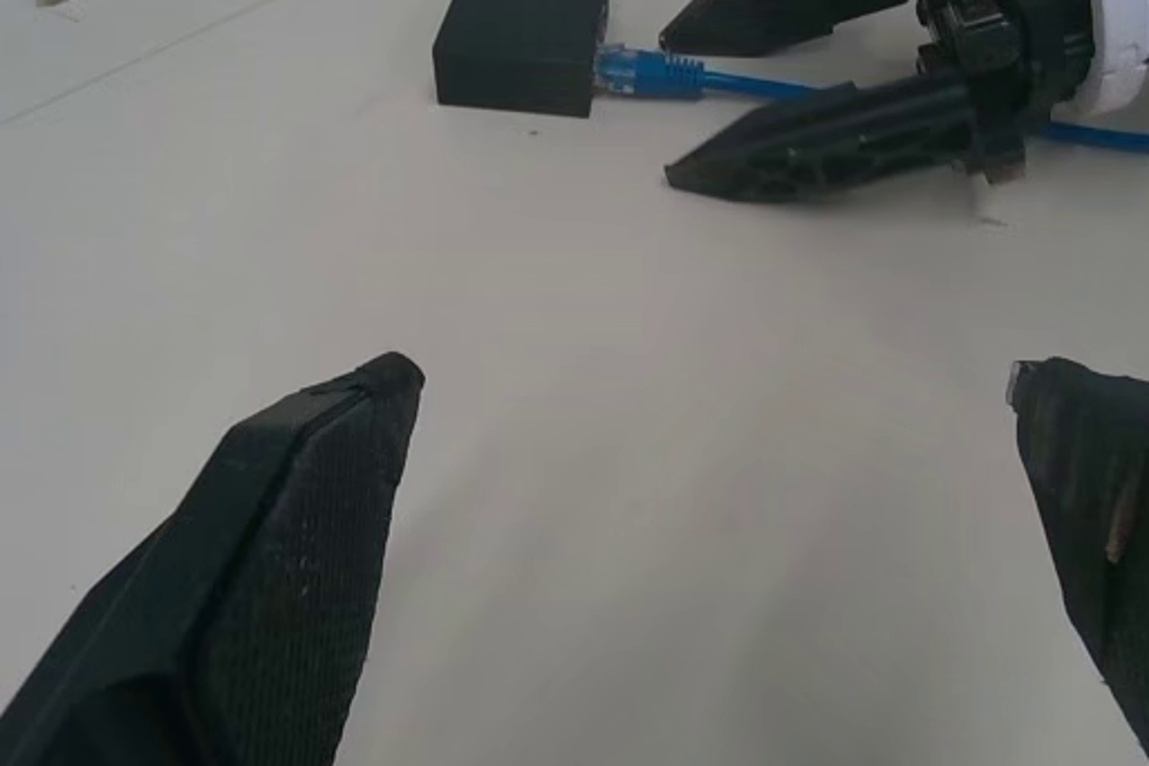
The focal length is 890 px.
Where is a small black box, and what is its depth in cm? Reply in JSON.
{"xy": [520, 34], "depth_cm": 25.3}
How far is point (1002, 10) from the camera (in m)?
0.20
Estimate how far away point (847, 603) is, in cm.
16.4
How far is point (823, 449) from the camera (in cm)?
18.8
